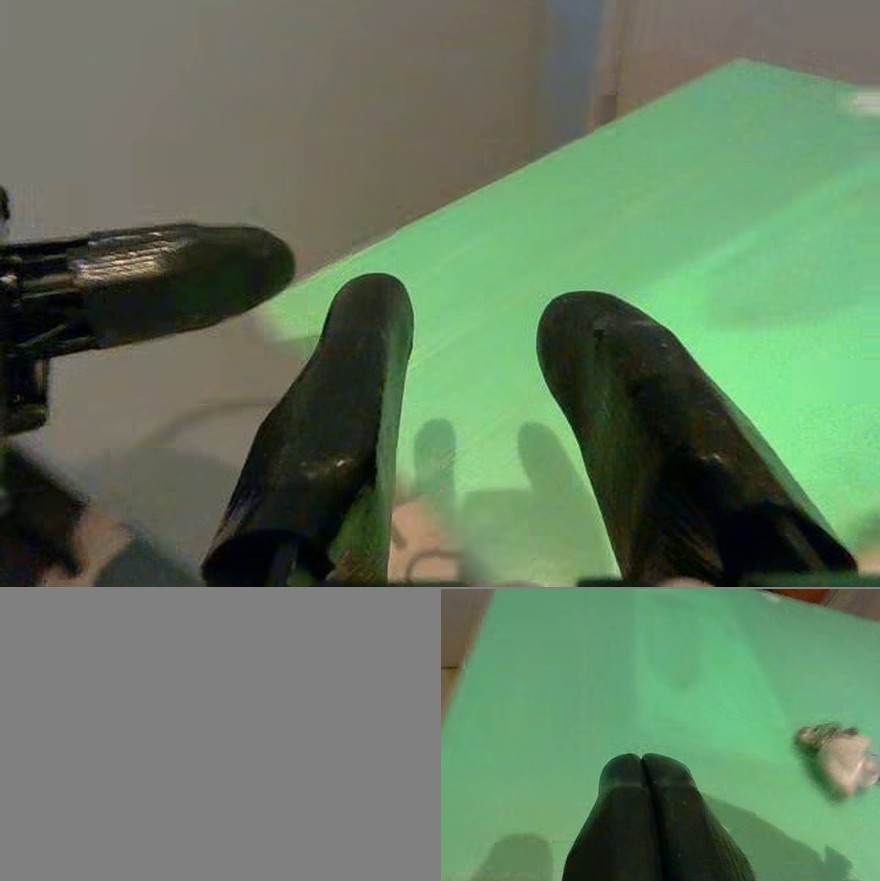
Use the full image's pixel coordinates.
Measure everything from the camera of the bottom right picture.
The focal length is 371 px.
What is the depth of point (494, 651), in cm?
27.2
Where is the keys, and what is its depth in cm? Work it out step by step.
Pixel: (844, 761)
Endpoints: (821, 724), (871, 785)
Size in pixels = √((871 - 821)² + (785 - 724)²) = 79 px
Physical size ≈ 5.8 cm
Depth = focal length · physical size / size in pixels = 371 · 5.8 / 79 = 27.2 cm
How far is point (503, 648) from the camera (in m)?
0.276
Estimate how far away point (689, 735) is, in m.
0.261
